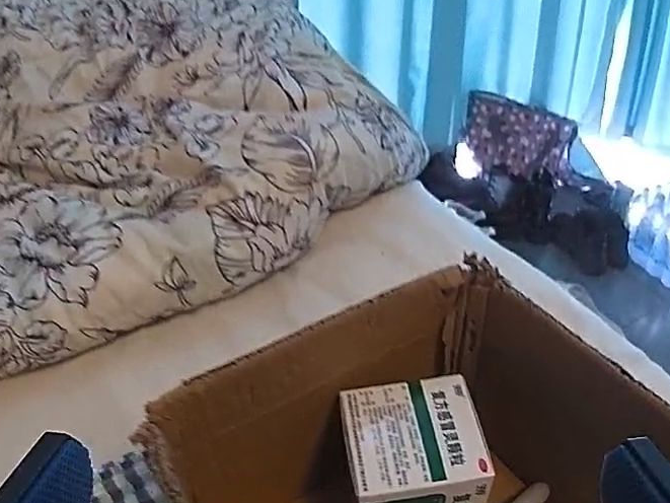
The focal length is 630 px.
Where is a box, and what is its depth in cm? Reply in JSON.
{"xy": [417, 448], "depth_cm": 33.7}
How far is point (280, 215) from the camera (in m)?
0.56
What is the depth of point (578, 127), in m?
2.19
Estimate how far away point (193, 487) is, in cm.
34.4
